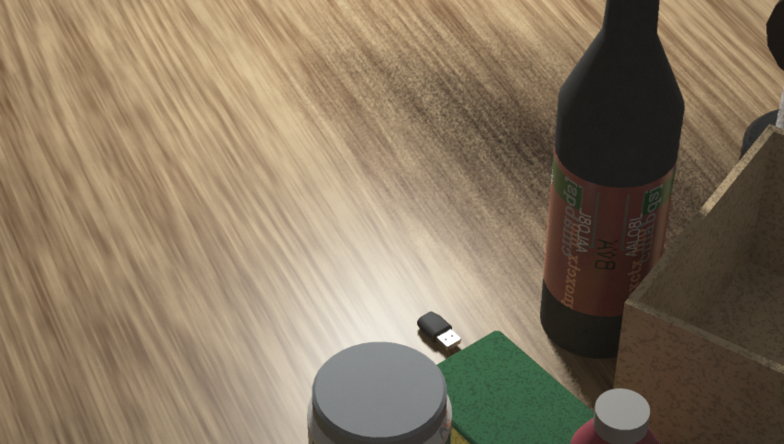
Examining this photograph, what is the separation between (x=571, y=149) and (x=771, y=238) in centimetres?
21.5

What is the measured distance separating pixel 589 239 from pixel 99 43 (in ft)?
1.683

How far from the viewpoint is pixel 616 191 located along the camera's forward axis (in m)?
1.005

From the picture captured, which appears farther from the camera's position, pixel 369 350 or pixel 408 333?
pixel 408 333

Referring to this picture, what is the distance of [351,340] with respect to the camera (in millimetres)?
1116

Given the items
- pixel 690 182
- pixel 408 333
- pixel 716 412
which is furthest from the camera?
pixel 690 182

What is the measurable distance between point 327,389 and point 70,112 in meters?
0.468

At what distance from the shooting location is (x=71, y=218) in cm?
120.6

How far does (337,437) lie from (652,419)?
220 millimetres

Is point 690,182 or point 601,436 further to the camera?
point 690,182

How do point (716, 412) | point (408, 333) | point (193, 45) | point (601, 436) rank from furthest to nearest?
1. point (193, 45)
2. point (408, 333)
3. point (716, 412)
4. point (601, 436)

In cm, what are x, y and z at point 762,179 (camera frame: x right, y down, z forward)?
(24.7, -2.8, 111.4)

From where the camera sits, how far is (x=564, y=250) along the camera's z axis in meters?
1.056

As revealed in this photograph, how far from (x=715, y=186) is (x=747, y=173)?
0.520 ft

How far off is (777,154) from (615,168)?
161 mm

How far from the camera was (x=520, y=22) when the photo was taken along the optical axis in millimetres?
1385

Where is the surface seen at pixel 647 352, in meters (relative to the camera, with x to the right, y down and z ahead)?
(0.151, 0.077, 0.987)

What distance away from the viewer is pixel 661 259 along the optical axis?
1.000 metres

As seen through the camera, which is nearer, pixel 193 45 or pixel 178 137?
pixel 178 137

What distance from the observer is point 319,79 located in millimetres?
1329

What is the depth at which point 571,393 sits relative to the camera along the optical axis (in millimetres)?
1035

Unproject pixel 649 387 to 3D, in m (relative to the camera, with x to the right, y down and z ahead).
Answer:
(0.155, 0.099, 1.003)

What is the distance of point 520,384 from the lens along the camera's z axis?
3.411 feet
